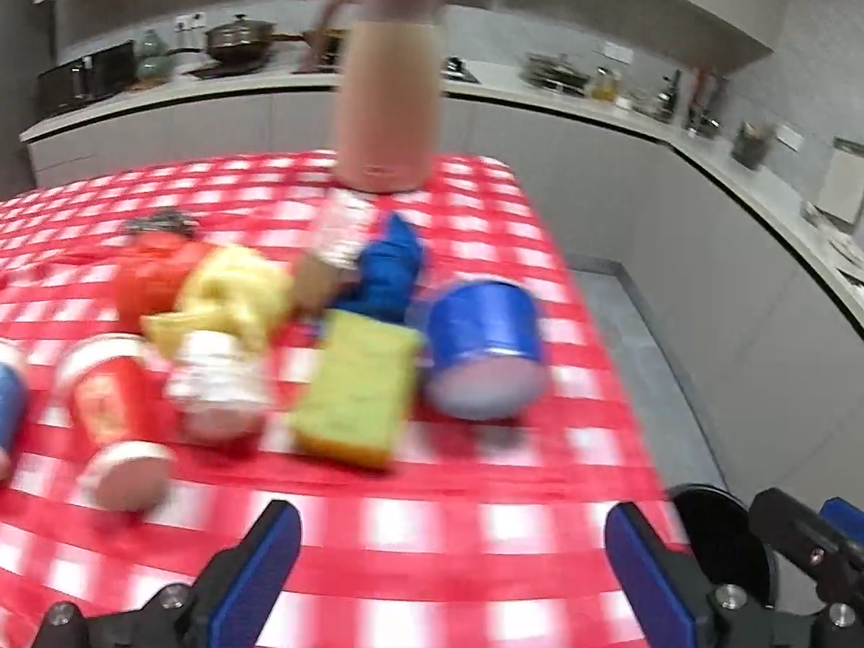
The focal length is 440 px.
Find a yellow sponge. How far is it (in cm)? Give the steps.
Location: (351, 412)
Edge pixels: (314, 377), (409, 406)
Apparent size = √((409 - 314)² + (406 - 377)²) = 99 px
Actual size ≈ 6.0 cm
Depth = focal length · actual size / apparent size = 440 · 6.0 / 99 = 26.7 cm
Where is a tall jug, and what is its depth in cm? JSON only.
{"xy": [387, 110], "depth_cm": 40.0}
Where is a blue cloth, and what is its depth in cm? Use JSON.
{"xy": [391, 263], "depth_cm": 31.1}
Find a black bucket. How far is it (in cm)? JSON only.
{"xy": [730, 555], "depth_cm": 50.8}
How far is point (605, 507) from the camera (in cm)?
24.7
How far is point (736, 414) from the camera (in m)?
1.283
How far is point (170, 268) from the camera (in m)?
0.273
